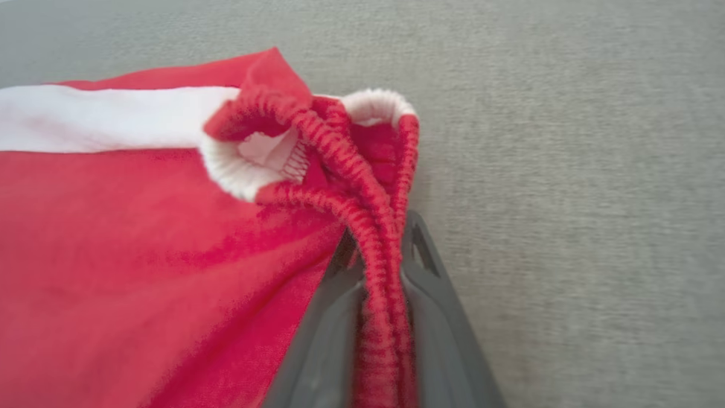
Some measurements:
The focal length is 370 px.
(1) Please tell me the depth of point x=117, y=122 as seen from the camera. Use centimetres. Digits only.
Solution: 16.3
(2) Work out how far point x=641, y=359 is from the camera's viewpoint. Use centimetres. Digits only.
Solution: 9.4
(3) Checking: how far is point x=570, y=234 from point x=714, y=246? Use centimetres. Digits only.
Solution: 4.3
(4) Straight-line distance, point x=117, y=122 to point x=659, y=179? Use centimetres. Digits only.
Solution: 21.1
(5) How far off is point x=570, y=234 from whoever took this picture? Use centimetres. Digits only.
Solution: 11.5
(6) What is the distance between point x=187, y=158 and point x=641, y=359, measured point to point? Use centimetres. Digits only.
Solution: 17.6
